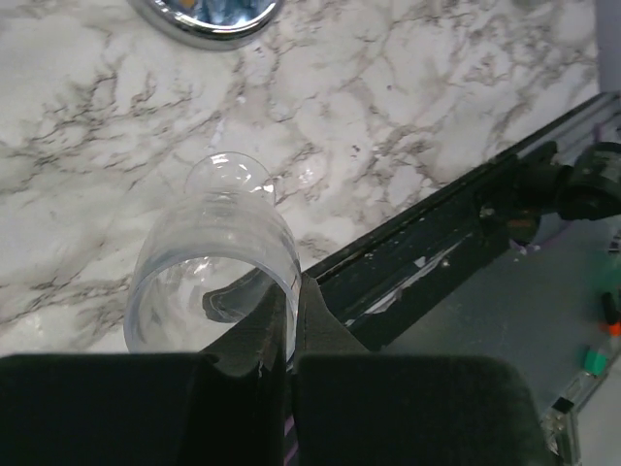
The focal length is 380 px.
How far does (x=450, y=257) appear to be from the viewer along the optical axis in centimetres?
50.6

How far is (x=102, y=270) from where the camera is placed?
0.298m

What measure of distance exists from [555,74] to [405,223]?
1.188ft

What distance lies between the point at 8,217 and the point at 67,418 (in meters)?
0.303

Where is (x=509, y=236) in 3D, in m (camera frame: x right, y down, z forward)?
(0.295, -0.002, 0.568)

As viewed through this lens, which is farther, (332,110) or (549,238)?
(549,238)

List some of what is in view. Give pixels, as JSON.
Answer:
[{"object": "clear wine glass", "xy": [209, 262]}]

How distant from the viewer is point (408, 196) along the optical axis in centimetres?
45.3

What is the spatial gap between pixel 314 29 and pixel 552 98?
0.425m

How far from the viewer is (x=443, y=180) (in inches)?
18.90

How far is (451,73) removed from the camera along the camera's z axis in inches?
18.03

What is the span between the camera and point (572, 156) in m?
0.625

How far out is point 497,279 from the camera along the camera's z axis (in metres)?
0.566

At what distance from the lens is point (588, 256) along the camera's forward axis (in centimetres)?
70.8

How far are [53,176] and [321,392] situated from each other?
0.311 meters

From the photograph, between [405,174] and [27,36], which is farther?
[405,174]

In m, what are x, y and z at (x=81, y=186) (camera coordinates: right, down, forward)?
(-0.173, -0.038, 0.282)

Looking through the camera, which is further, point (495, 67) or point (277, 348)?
point (495, 67)
